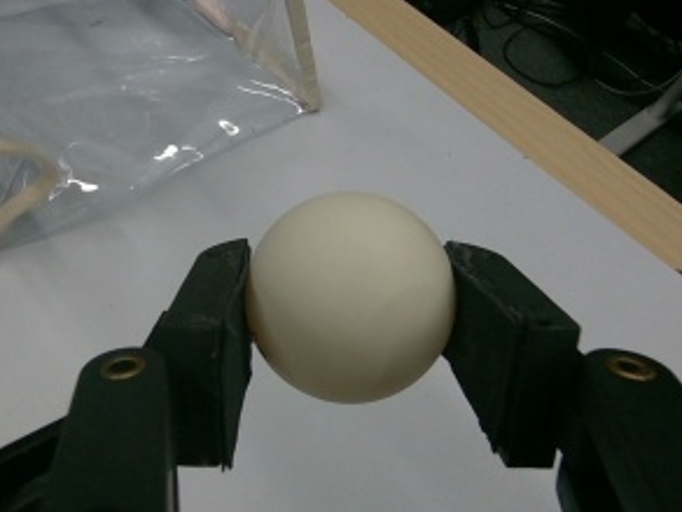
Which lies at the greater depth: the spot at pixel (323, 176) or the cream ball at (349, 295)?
The spot at pixel (323, 176)

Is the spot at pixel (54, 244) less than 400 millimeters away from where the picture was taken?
Yes

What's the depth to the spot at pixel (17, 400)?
Around 227 millimeters

